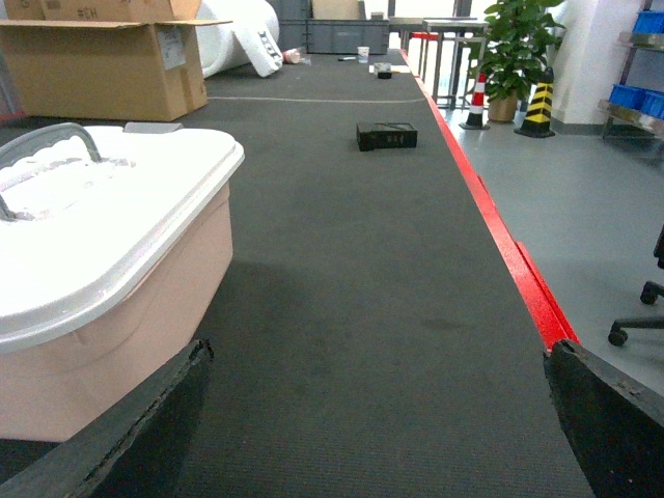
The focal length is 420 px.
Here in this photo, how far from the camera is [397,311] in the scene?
1.493 feet

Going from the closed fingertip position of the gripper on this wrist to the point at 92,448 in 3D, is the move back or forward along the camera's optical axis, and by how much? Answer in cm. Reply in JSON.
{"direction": "back", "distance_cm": 3.4}

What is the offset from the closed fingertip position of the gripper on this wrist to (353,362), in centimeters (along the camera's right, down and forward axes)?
(0.4, 7.5, 28.9)

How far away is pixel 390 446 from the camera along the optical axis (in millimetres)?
318

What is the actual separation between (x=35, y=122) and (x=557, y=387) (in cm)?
144.9

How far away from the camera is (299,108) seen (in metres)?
1.36

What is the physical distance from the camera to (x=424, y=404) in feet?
1.15

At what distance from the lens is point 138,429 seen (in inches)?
2.90

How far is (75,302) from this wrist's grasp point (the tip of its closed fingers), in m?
0.19

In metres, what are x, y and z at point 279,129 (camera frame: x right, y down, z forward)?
(-0.161, -0.350, 1.119)

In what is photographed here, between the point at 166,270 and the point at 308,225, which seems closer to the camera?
the point at 166,270

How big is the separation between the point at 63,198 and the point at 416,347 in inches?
13.03

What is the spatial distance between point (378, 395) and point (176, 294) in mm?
192

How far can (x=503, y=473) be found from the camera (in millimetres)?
300

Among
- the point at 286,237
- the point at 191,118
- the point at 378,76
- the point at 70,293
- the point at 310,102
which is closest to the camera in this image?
the point at 70,293

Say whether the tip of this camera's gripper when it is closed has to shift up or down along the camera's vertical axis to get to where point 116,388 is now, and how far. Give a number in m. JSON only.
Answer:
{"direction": "down", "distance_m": 0.065}

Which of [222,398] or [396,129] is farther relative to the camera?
[396,129]

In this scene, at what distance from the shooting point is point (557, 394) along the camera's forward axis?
3.72 inches

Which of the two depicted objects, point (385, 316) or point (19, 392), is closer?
point (19, 392)

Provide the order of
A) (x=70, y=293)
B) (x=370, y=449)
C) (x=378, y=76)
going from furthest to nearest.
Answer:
1. (x=378, y=76)
2. (x=370, y=449)
3. (x=70, y=293)

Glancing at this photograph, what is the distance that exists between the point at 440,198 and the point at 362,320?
36.7 centimetres

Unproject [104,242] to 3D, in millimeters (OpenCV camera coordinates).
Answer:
(-148, -10, 260)

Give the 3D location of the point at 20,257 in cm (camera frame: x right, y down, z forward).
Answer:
(-18.8, -0.1, 24.4)

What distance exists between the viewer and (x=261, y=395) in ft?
1.18

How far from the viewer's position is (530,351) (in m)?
0.40

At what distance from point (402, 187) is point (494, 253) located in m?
0.26

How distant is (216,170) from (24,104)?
3.963ft
